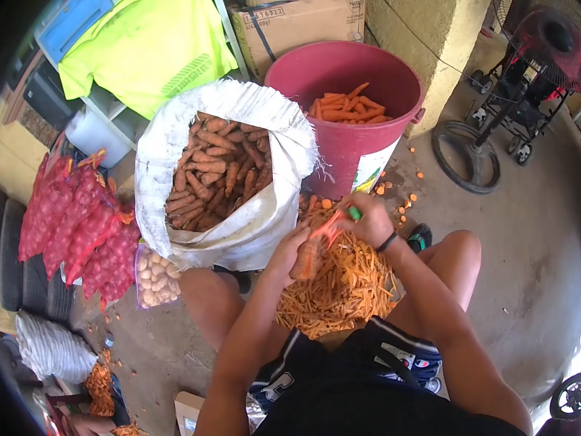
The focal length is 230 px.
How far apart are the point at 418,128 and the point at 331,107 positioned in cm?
51.7

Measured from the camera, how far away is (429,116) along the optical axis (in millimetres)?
913

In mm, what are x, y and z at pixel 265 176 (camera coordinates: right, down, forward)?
(-72, -116, 616)

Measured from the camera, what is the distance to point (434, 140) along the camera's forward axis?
97.8 cm

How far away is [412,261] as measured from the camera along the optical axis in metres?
0.361

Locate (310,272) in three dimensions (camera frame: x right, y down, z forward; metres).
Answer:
(0.038, 0.103, 0.417)

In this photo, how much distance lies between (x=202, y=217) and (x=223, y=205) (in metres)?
0.079

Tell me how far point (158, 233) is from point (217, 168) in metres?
0.249

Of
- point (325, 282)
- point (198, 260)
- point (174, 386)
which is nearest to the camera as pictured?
point (198, 260)

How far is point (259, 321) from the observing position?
377 millimetres

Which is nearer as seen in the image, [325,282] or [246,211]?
[246,211]

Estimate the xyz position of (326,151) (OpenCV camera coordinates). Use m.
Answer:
(0.094, -0.180, 0.587)

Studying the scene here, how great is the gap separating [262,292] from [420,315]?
0.301 meters

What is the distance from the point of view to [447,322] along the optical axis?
27.8cm

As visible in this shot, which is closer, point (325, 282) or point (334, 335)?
point (334, 335)

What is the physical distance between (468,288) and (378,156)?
436 millimetres

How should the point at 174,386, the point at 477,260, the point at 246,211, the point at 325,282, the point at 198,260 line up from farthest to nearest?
the point at 174,386 > the point at 325,282 > the point at 198,260 > the point at 246,211 > the point at 477,260

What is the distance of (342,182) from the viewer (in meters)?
0.755

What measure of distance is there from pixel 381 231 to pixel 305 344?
0.327m

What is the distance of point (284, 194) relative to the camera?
0.506 m

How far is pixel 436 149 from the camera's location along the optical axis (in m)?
0.979

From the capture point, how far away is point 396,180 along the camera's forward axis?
0.972 m

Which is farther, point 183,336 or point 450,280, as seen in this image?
point 183,336
